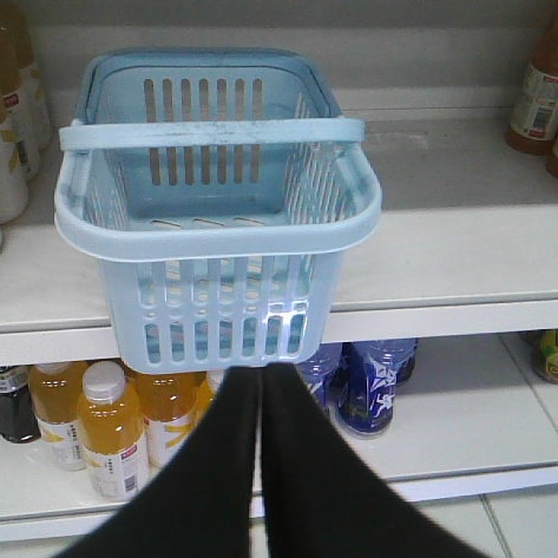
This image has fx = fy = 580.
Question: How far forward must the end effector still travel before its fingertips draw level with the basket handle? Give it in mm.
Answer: 207 millimetres

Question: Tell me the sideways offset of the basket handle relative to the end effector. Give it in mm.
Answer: left by 91 millimetres

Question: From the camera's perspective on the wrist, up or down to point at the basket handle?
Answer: up

